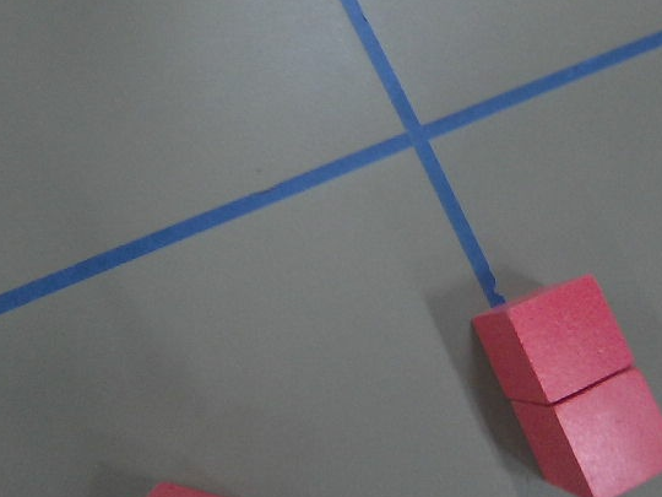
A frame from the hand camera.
**need distance the spot at [285, 346] to the spot at [82, 261]
Measure in m. Leave out the unit.**
0.120

**Please determine how far apart the spot at [277, 448] and the spot at [465, 480] are. Measure in m. Leave out the unit.**
0.104

**Give the 3D distance separating the spot at [83, 231] and the spot at [248, 108]. Measure in m. Leave out the unit.**
0.116

**So is the spot at [248, 108] further from the camera than 0.2 meters, would you say? Write 1 for yes and 0 for no.**
1

